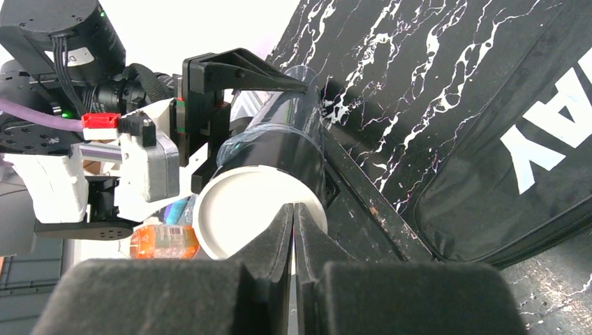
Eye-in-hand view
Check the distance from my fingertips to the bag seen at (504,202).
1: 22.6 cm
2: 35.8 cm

1

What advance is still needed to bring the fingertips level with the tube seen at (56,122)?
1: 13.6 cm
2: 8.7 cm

2

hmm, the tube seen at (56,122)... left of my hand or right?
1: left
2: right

1

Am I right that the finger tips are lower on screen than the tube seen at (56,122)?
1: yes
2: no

1

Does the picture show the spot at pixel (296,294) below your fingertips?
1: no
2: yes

2

